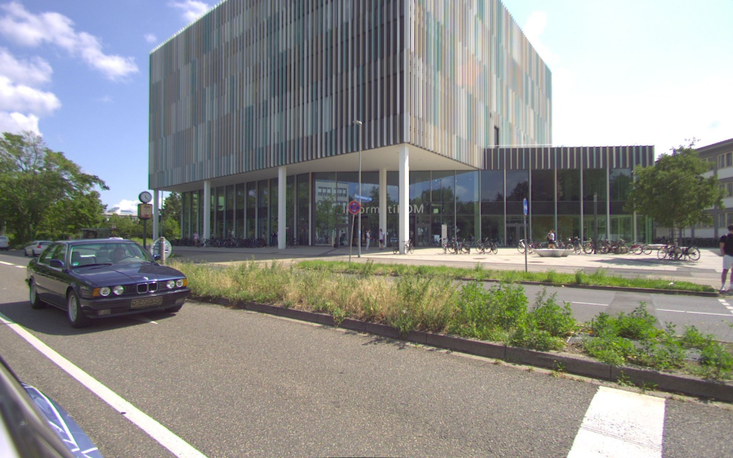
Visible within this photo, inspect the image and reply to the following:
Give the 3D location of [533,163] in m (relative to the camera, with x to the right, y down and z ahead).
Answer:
(17.64, -6.43, 38.96)

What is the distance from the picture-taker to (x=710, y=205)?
19.7 m

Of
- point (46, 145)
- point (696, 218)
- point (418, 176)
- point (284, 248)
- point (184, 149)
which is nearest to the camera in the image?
point (696, 218)

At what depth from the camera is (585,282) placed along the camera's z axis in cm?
1168

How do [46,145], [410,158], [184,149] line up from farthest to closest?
[46,145]
[184,149]
[410,158]

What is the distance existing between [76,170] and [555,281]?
69602 millimetres

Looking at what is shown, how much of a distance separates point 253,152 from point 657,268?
34.8 metres

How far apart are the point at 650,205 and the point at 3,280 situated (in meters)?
28.0

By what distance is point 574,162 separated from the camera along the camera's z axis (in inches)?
1512

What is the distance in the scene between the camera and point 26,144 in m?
54.4

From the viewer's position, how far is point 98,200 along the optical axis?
2766 inches

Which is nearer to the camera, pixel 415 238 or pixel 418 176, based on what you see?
pixel 415 238

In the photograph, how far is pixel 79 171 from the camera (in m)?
56.1

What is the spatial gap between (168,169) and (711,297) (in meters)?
56.3

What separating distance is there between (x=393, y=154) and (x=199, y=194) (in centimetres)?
3647

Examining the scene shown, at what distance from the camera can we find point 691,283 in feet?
36.6

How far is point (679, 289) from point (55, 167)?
69.1m

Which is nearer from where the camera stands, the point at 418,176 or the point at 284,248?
the point at 284,248

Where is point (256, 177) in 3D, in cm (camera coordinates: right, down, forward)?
(-1182, -551, 4324)

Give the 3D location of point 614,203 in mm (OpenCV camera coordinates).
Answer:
(25342, -2336, 38110)

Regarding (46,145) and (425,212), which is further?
(46,145)

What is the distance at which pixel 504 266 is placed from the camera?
1787cm

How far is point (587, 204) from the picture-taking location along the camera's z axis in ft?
126
